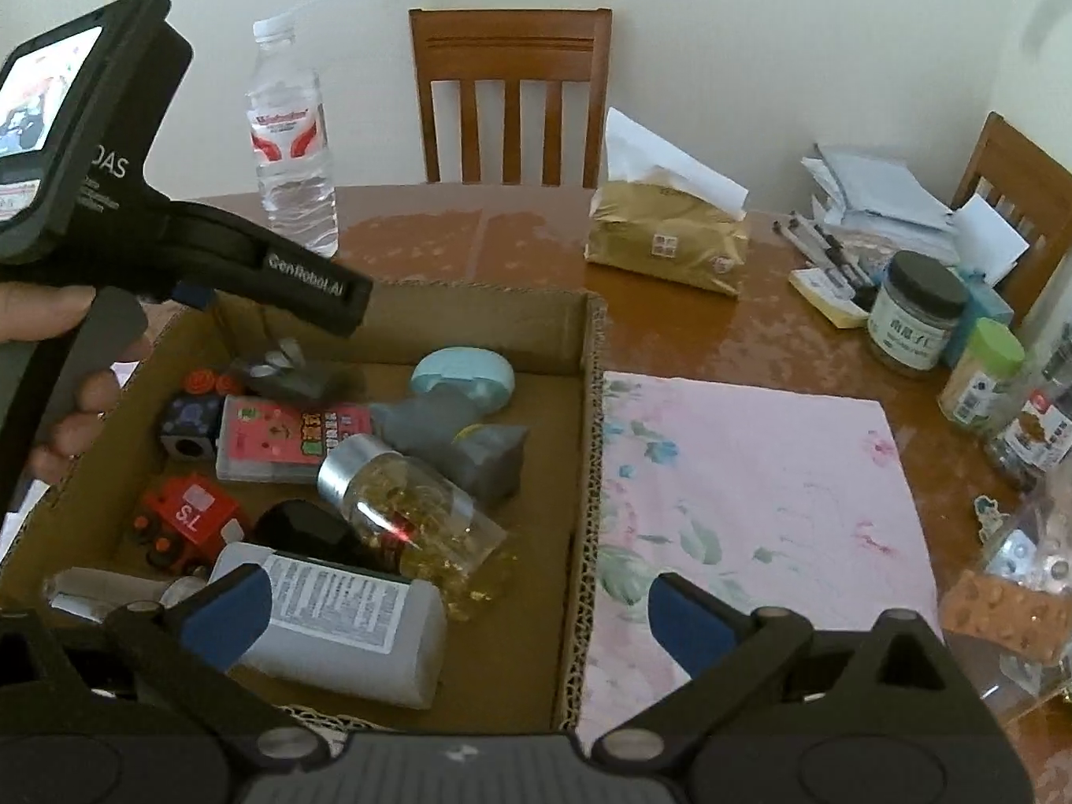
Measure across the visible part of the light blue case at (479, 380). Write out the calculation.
Physical size: about 5.8 cm
Endpoints: (420, 361), (513, 391)
Size in pixels = sqrt((513 - 420)^2 + (391 - 361)^2) = 98 px
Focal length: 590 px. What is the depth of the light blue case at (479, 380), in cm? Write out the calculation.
Distance from the camera = focal length * physical size / size in pixels = 590 * 5.8 / 98 = 34.9 cm
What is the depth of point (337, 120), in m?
1.137
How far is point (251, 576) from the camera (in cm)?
11.9
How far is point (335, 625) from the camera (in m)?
0.186
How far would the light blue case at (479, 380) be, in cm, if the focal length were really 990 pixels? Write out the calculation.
Distance from the camera = focal length * physical size / size in pixels = 990 * 5.8 / 98 = 58.6 cm
